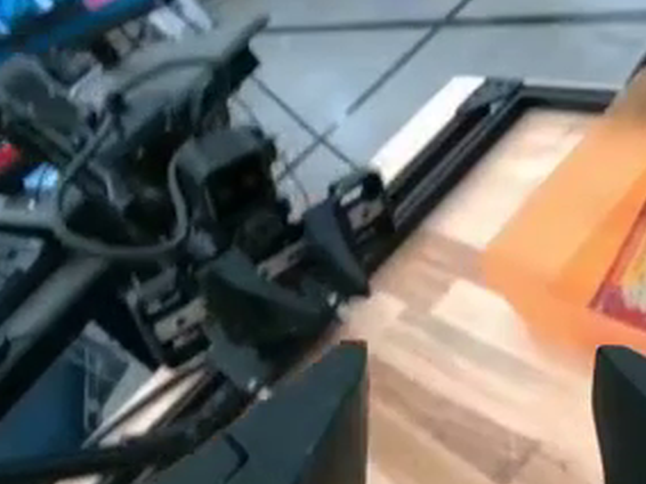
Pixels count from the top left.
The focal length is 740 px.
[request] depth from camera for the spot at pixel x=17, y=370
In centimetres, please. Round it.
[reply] The depth is 98 centimetres.
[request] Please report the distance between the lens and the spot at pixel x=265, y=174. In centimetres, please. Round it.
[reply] That's 48 centimetres.
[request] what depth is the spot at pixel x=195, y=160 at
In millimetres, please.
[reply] Roughly 467 millimetres from the viewpoint.
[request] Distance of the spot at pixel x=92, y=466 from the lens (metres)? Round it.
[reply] About 0.66 metres from the camera.
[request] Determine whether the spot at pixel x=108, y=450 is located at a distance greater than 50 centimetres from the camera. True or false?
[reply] True
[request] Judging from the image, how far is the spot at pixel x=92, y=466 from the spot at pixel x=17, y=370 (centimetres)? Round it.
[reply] Straight line: 38 centimetres.
